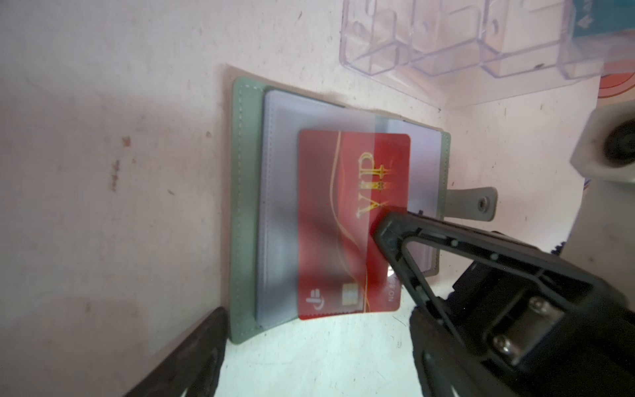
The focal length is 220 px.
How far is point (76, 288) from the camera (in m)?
0.07
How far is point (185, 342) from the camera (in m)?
0.07
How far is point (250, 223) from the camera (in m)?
0.10
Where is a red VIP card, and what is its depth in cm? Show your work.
Position in the image: (351, 166)
Edges: (351, 312), (354, 132)
Apparent size = sqrt((354 - 351)**2 + (312 - 132)**2) = 180 px
True size ~ 8.8 cm
Distance from the camera = focal length * true size / apparent size = 220 * 8.8 / 180 = 10.8 cm
